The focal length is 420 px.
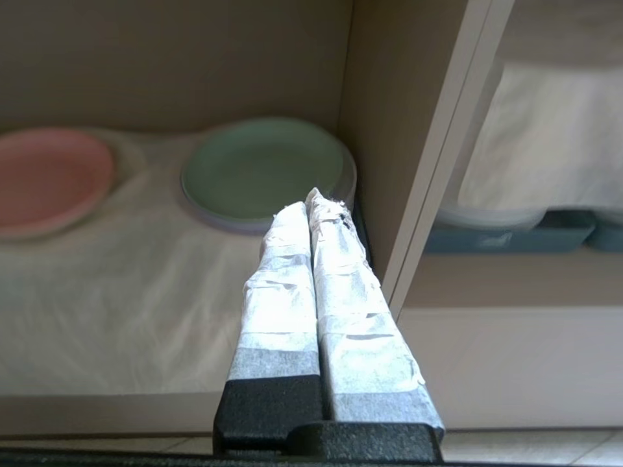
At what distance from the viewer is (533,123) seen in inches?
17.21

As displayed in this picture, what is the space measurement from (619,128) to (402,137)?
237 mm

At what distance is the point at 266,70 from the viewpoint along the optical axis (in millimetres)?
612

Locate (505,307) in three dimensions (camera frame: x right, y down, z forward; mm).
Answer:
(224, 86, 504)

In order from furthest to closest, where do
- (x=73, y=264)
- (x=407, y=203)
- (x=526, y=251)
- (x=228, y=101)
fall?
(x=228, y=101), (x=526, y=251), (x=73, y=264), (x=407, y=203)

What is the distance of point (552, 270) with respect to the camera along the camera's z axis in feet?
1.806

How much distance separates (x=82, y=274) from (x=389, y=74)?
0.380m

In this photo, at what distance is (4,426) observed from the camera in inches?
25.19

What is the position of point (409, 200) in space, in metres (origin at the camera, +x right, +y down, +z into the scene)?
(0.085, -0.029, 0.373)

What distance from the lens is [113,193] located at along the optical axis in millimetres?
486

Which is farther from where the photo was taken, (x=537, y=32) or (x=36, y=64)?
(x=36, y=64)

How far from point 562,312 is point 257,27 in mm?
531

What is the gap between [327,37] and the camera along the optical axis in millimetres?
590

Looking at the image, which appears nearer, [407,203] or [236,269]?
[407,203]

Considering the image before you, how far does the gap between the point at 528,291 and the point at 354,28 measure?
15.78 inches

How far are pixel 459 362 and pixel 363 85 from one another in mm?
387

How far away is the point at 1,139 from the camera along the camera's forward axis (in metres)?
0.508

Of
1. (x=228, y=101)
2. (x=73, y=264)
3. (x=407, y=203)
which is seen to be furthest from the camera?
(x=228, y=101)

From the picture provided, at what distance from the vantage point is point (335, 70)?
62.5 cm

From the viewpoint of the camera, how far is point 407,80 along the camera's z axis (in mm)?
372

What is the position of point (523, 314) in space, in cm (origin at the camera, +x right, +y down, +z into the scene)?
(24.9, 9.7, 51.4)

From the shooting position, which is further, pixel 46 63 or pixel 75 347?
pixel 46 63

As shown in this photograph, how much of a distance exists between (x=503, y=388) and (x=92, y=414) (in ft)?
2.096
